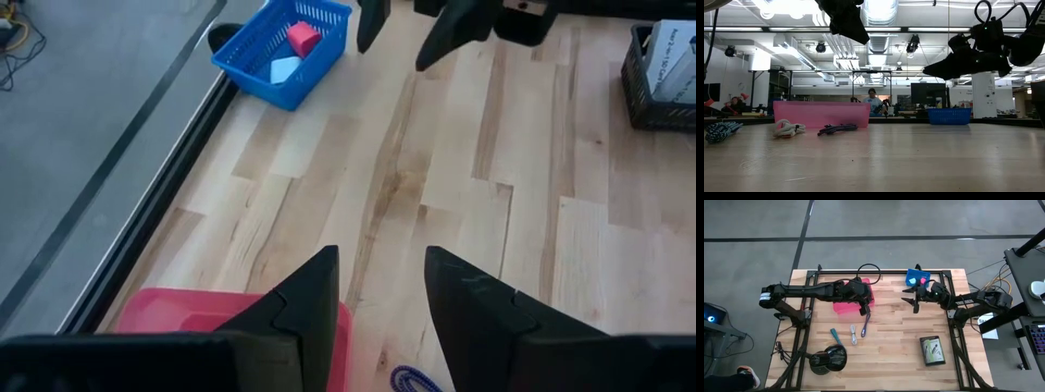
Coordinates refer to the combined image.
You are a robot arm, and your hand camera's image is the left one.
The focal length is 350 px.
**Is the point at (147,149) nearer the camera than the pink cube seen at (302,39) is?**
no

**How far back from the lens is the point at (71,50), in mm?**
Approximately 2026 mm.

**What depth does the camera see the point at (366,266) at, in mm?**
It's about 341 mm away.

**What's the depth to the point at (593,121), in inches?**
15.0 in, roughly.

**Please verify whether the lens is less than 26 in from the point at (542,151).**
yes

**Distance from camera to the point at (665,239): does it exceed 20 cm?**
yes

